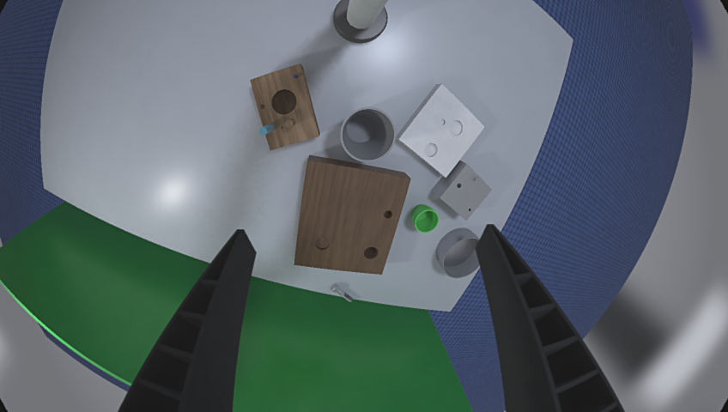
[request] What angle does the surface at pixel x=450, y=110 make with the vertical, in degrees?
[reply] 90°
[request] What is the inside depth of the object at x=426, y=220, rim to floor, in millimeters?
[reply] 40 millimetres
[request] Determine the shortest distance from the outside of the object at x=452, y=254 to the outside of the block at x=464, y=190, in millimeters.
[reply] 40 millimetres
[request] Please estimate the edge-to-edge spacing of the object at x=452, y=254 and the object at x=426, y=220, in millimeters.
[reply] 64 millimetres
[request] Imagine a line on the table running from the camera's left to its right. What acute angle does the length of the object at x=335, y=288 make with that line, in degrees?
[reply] 50°
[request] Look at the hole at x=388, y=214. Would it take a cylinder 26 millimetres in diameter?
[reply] no
